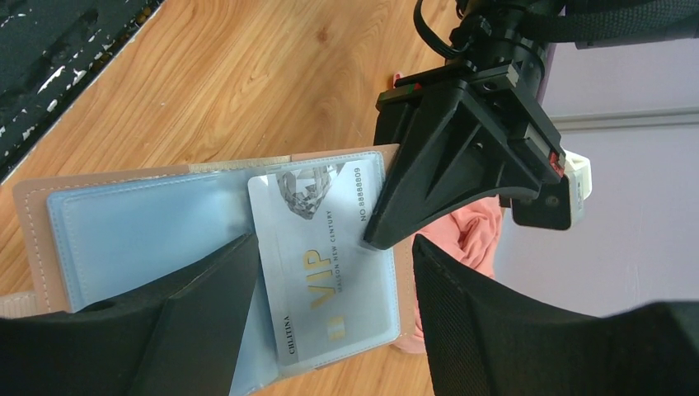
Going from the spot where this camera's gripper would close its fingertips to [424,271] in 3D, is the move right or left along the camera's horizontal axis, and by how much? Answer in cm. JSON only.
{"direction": "right", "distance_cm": 3.3}

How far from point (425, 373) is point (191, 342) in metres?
0.560

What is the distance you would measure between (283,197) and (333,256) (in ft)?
0.119

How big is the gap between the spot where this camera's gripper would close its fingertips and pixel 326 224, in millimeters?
11

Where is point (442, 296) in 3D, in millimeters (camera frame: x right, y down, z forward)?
(27, 28, 99)

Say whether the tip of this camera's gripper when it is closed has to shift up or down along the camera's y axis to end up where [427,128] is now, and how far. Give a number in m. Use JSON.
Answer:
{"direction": "up", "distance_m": 0.051}

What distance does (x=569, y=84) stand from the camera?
73.6cm

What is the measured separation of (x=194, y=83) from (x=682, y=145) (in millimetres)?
862

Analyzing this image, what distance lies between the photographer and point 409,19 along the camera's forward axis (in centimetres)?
46.7

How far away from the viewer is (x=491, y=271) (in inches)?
22.47

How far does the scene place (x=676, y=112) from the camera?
69.2cm

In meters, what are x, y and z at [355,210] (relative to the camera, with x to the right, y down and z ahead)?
(0.004, 0.007, 0.164)

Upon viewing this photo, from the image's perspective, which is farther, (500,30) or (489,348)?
(500,30)

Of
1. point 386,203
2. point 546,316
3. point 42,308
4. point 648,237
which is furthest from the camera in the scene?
point 648,237

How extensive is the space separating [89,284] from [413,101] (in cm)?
16.1

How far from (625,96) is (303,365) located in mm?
848

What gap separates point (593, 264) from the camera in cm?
65.4

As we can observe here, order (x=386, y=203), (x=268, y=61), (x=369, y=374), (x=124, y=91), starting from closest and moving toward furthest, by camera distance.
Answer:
(x=386, y=203), (x=124, y=91), (x=268, y=61), (x=369, y=374)

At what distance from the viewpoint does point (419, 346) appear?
47.2 cm

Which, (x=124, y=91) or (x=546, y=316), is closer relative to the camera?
(x=546, y=316)

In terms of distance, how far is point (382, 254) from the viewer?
0.565ft

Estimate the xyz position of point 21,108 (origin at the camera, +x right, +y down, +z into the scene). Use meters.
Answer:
(-0.180, -0.049, 0.196)

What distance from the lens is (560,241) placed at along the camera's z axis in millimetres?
707

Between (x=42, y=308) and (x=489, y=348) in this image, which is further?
(x=42, y=308)

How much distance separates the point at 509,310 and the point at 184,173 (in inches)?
4.47

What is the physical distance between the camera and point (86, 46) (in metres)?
0.215

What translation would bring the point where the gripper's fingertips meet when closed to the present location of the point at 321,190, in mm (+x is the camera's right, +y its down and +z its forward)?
(-5, -22, 5)
